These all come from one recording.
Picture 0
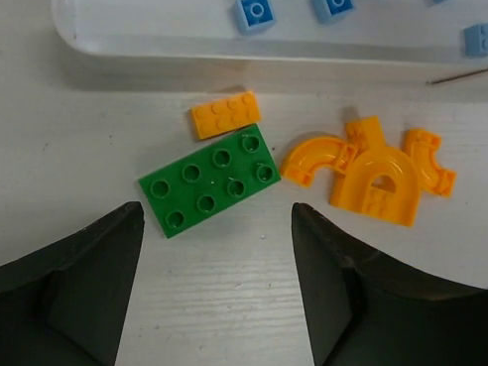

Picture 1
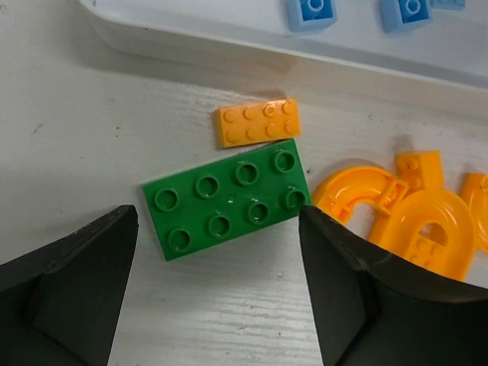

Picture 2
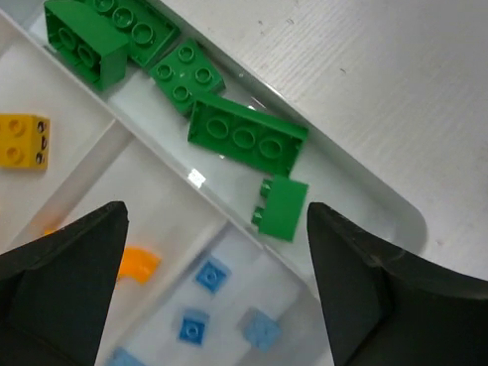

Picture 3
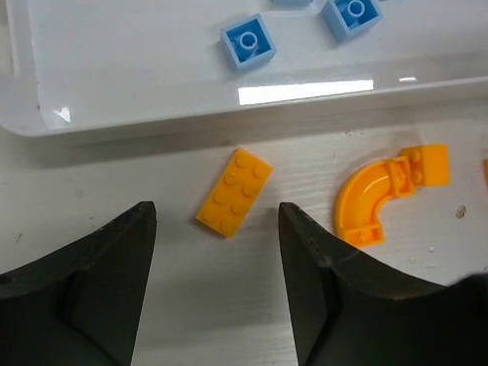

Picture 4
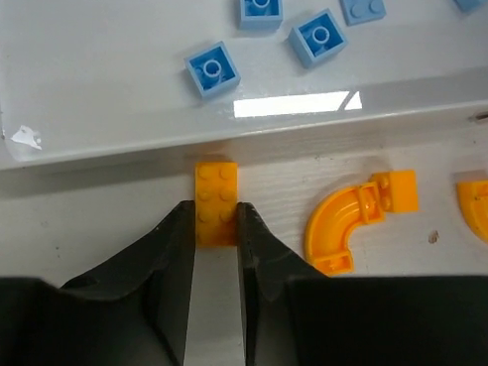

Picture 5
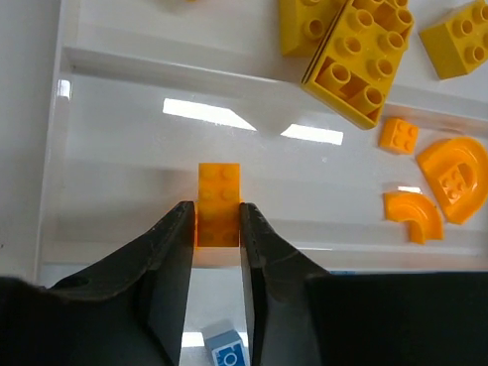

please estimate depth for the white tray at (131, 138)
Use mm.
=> about 176mm
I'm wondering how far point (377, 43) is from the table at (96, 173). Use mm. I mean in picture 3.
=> about 124mm
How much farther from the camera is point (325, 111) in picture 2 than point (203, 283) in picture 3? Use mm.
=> 78mm
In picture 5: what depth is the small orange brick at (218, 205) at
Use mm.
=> about 146mm
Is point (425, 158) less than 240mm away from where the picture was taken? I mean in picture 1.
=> yes
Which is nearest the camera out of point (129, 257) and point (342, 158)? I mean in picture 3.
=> point (129, 257)
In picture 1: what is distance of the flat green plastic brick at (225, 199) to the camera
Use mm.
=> about 151mm
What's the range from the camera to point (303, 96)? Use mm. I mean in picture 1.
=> about 165mm
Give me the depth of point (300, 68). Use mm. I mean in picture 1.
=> about 138mm
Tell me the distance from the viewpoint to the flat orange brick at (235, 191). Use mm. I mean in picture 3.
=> about 147mm
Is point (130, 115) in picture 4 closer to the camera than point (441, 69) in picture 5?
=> yes
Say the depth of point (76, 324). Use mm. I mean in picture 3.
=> about 75mm
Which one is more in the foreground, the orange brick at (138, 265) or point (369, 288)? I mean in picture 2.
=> point (369, 288)
